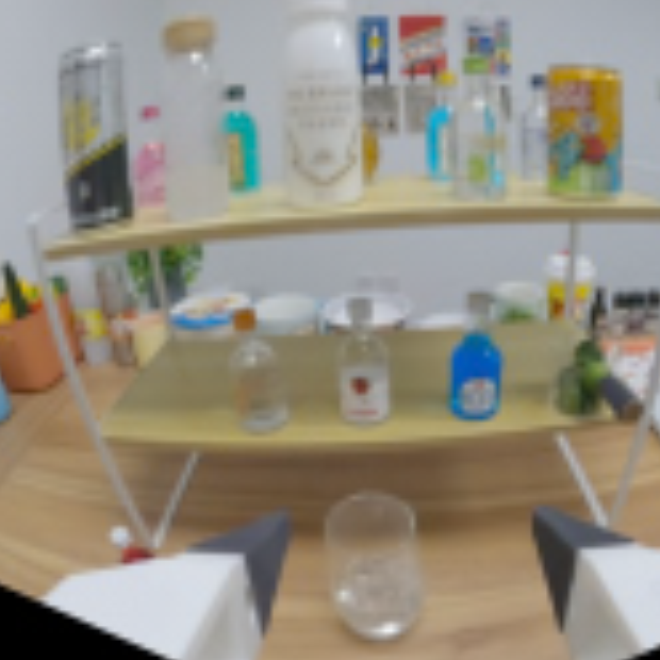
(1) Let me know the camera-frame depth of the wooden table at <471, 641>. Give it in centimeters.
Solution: about 31 centimeters
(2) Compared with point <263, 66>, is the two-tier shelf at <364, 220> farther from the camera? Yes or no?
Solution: no
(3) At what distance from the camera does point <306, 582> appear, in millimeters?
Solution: about 397 millimeters
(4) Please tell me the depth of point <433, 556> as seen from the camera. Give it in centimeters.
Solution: about 41 centimeters
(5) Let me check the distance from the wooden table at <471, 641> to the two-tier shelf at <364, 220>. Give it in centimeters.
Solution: about 34 centimeters
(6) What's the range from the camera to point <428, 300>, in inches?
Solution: about 87 inches
